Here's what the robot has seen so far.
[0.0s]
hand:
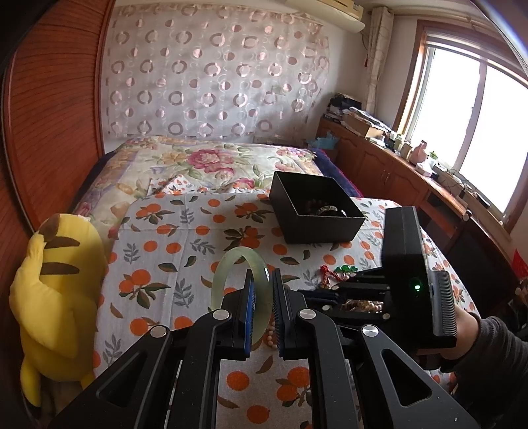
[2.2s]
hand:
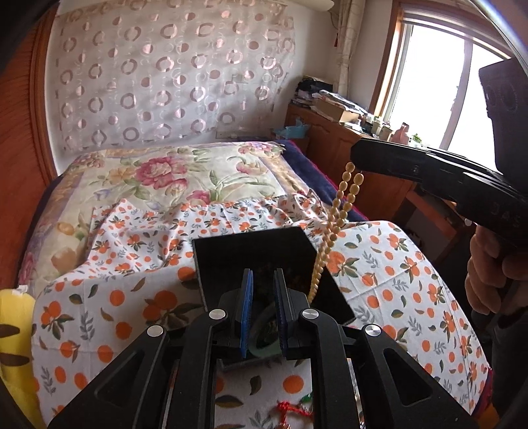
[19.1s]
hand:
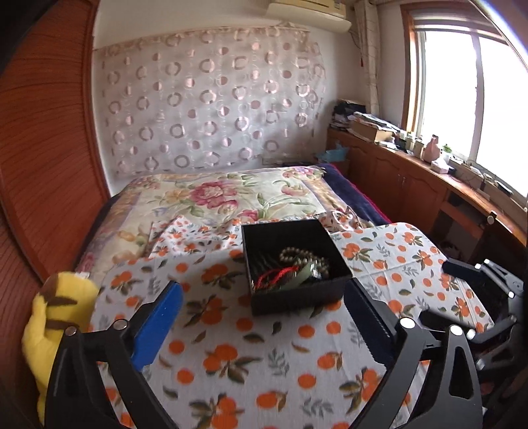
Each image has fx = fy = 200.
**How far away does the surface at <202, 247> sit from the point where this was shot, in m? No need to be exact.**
0.7 m

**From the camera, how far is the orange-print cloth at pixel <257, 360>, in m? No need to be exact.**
0.2 m

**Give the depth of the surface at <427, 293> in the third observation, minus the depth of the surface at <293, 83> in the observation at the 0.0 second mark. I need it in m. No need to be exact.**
-1.5 m

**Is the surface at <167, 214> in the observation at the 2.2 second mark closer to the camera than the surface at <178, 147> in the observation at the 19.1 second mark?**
Yes

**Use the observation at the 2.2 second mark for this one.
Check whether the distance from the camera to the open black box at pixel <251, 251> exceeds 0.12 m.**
Yes

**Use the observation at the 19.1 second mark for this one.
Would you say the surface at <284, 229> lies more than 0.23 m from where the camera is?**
Yes

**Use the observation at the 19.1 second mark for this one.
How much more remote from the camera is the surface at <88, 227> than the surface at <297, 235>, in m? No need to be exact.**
0.4 m

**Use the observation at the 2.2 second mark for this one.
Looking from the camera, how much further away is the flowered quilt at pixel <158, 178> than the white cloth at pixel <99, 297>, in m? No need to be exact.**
0.7 m

